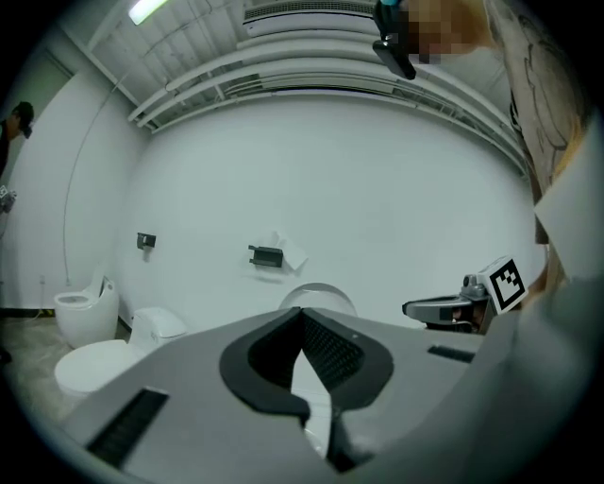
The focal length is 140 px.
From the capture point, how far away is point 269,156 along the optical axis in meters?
0.924

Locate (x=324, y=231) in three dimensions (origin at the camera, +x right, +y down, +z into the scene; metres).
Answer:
(0.128, -0.052, 0.787)

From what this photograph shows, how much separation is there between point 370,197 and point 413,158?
1.836ft

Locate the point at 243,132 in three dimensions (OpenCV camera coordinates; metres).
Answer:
(-0.504, -0.933, 1.010)

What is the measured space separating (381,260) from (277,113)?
4.729 ft

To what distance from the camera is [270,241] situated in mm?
733

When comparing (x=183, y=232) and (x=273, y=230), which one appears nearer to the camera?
(x=273, y=230)

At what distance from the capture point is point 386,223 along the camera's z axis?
761 mm

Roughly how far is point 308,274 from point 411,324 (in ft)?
2.259

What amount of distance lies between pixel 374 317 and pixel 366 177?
0.841 m

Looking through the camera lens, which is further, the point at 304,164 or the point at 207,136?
the point at 207,136

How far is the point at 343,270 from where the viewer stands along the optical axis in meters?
0.737

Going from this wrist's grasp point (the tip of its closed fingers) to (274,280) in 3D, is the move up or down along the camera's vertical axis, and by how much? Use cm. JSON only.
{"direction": "down", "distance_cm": 16.8}

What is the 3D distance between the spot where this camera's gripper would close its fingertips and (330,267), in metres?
0.661

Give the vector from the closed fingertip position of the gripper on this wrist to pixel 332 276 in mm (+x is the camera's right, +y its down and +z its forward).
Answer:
(160, 140, 627)

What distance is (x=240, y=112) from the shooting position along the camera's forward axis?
1.086 meters

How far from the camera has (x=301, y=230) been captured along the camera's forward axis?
0.799 meters

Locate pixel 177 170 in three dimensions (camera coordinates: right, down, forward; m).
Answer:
(-1.175, -0.665, 1.022)

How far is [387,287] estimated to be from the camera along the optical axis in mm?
694

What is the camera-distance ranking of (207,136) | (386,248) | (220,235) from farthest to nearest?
1. (207,136)
2. (220,235)
3. (386,248)

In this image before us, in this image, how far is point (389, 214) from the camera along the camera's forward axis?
770mm

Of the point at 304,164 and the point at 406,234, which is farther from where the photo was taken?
the point at 304,164

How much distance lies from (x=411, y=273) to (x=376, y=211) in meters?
0.424

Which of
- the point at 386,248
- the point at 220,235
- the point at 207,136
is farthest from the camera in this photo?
the point at 207,136

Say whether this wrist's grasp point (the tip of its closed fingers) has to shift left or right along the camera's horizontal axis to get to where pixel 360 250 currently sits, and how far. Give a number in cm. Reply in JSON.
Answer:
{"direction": "right", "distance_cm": 32.1}

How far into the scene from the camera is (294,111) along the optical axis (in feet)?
3.321

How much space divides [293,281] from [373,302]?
0.455 m
